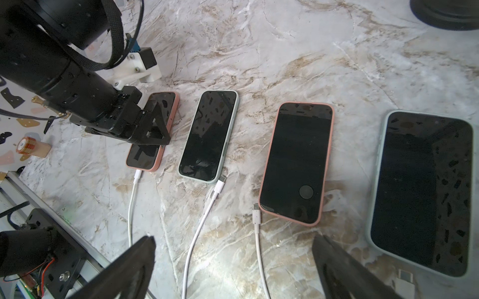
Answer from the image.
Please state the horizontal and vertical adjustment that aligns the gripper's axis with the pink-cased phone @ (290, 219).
63 mm to the right / 71 mm down.
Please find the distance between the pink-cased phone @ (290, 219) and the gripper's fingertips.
Approximately 125 mm.
